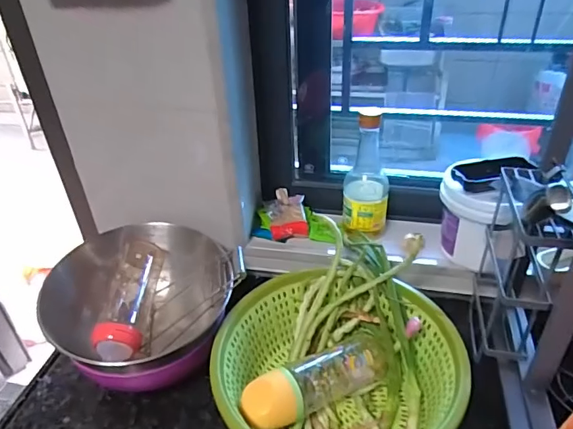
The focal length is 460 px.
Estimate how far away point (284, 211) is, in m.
0.735
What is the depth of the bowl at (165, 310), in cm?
65.6
